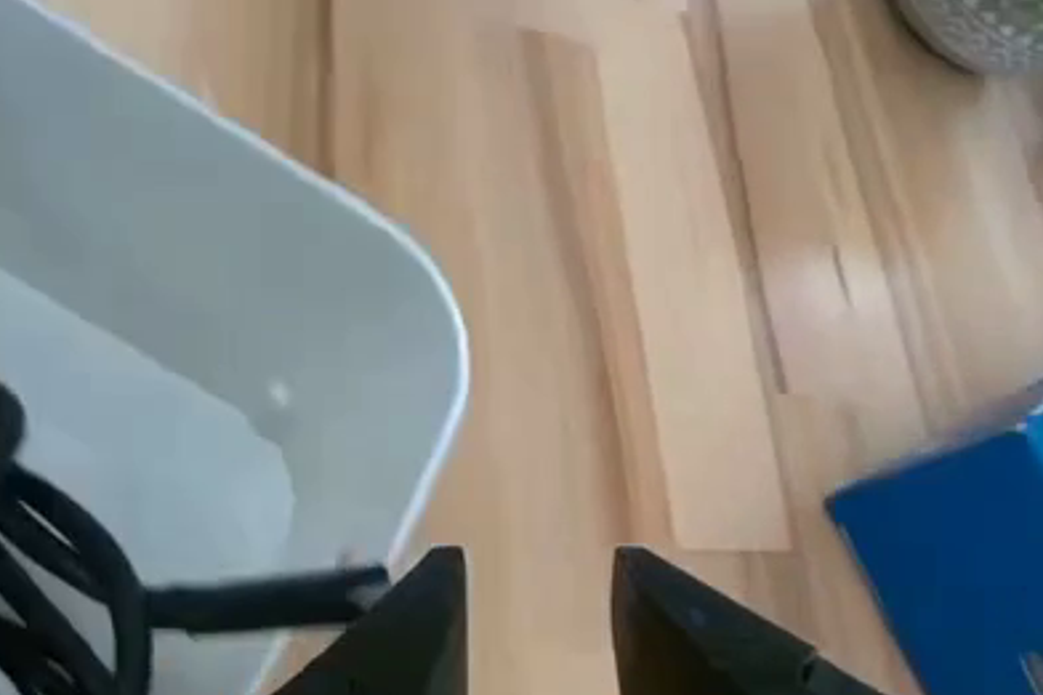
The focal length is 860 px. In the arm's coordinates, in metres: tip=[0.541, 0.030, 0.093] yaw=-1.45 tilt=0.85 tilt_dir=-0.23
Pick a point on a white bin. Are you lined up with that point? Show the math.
White bin: pixel (105, 254)
Where the gripper would land if lowered straight down: (359, 680)
Gap right in the picture ≈ -0.066 m
Gap up in the picture ≈ 0.078 m
Picture right, in the arm's axes = (cos(yaw), sin(yaw)) = (cos(-1.45), sin(-1.45)) = (0.121, -0.993)
Picture up, in the arm's axes = (-sin(yaw), cos(yaw)) = (0.993, 0.121)
Move = gap right × picture right + gap up × picture up = -0.066 × (0.121, -0.993) + 0.078 × (0.993, 0.121) = (0.069, 0.075) m
Target = tip + move = (0.541, 0.030) + (0.069, 0.075) = (0.610, 0.105) m
Length of the move = √(0.069² + 0.075²) = 0.102 m
Lined up (within 0.02 m)? 0.102 ≥ 0.02, so no
